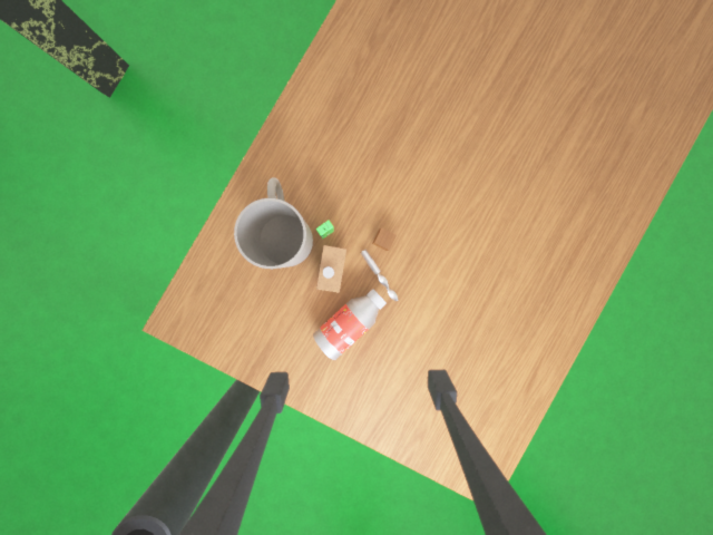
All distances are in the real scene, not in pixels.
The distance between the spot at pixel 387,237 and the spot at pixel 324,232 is 10.2 cm.
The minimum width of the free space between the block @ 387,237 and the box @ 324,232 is 6.5 cm.
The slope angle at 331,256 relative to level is 0°.
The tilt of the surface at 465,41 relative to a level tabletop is 0°.
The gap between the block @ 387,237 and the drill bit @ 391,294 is 1.4 cm.
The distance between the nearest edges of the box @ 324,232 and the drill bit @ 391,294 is 5.4 cm.
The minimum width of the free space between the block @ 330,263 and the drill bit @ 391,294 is 2.5 cm.
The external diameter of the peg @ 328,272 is 1.5 cm.
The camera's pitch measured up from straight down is 5°.
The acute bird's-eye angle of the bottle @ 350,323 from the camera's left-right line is 42°.
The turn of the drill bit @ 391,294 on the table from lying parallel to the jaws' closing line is 57°.
